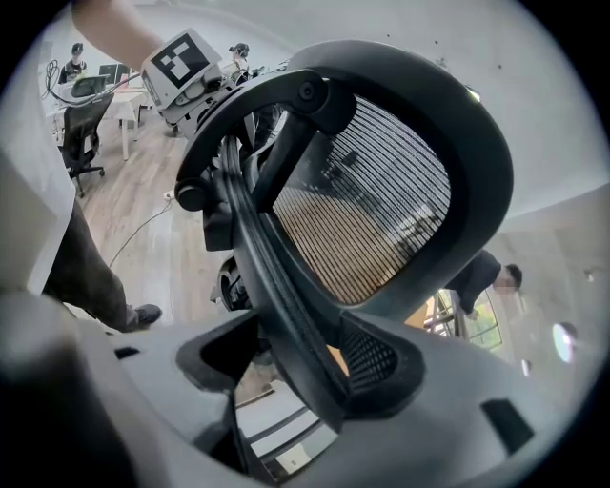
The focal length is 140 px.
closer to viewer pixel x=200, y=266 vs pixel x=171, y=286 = pixel x=171, y=286
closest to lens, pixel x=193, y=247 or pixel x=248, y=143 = pixel x=248, y=143
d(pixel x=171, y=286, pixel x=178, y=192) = 38 in
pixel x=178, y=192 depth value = 7 in
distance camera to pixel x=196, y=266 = 38 in
